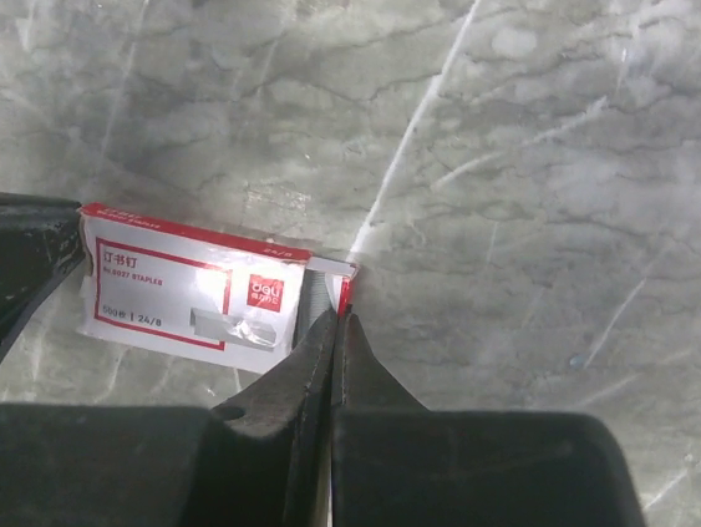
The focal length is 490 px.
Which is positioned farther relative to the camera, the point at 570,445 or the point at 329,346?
the point at 329,346

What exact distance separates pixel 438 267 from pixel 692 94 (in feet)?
0.244

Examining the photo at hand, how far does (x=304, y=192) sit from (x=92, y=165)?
6.5cm

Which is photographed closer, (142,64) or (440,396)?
(142,64)

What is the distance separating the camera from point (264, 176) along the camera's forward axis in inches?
5.44

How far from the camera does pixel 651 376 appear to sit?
14.2 cm

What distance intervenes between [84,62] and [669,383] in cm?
19.1

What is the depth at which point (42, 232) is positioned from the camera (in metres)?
0.130

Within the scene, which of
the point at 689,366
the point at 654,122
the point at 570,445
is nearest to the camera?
the point at 570,445

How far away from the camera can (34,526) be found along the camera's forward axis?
0.029 metres

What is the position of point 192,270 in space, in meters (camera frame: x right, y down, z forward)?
(-0.046, 0.002, 0.143)

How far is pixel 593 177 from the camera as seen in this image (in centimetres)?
12.4

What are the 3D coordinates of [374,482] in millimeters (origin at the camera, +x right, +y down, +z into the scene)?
(1, 14, 31)

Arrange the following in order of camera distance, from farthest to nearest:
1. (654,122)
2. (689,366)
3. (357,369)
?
(689,366) → (654,122) → (357,369)

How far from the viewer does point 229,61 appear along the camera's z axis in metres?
0.128

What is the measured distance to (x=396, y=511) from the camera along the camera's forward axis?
0.097 ft

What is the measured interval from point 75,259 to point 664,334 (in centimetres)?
17.3

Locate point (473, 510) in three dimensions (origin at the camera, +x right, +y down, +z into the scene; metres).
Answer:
(0.007, 0.015, 0.029)

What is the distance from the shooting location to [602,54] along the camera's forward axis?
11.4 centimetres

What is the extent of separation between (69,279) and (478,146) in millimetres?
136

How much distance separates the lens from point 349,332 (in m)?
0.125

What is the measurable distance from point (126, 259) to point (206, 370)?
47 millimetres
